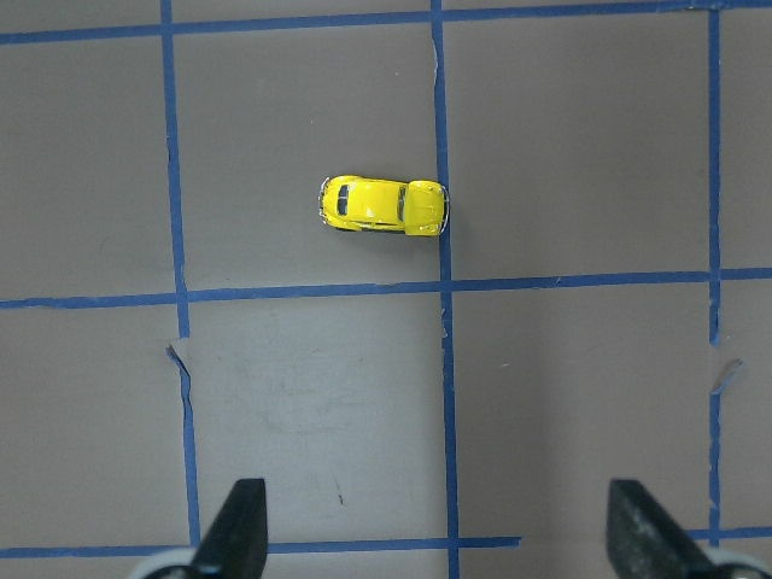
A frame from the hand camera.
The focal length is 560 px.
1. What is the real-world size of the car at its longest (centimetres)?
11.3 centimetres
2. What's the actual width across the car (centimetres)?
4.2 centimetres
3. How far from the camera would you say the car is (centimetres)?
46.3 centimetres
